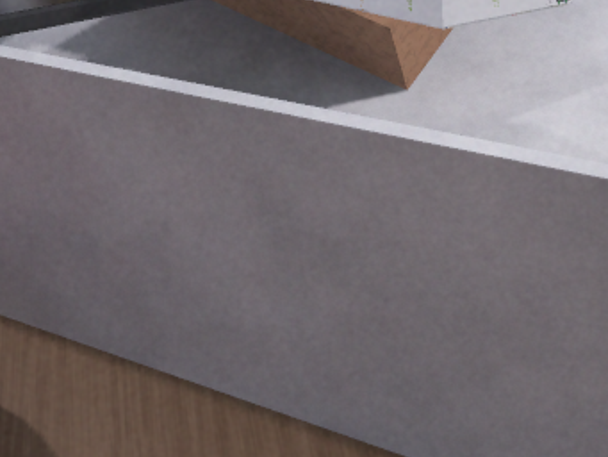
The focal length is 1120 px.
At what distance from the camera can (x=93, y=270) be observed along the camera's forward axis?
0.376 metres

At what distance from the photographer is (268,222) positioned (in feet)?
1.061

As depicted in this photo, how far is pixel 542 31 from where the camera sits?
1.817 feet

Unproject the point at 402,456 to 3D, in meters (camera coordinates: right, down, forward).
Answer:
(0.030, 0.071, 0.358)

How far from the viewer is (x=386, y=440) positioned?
35.8cm

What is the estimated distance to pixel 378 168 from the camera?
0.293 metres

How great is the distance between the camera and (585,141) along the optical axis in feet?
1.572

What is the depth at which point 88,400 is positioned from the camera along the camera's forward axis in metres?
0.384

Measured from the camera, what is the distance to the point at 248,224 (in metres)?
0.328

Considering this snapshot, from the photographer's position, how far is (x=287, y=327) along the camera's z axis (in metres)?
0.347
